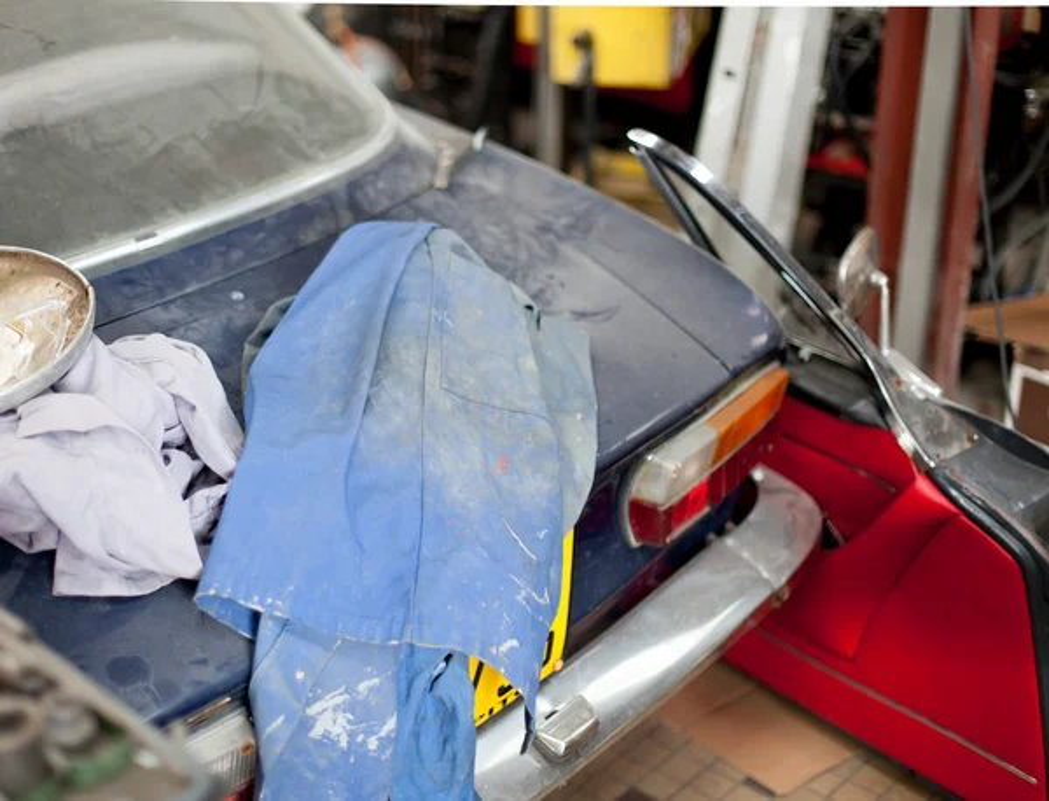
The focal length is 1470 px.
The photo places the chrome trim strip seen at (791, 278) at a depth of 2.06 m.
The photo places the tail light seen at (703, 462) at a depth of 1.90 m.
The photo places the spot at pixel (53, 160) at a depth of 1.94 m.
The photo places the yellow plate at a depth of 1.81 m.
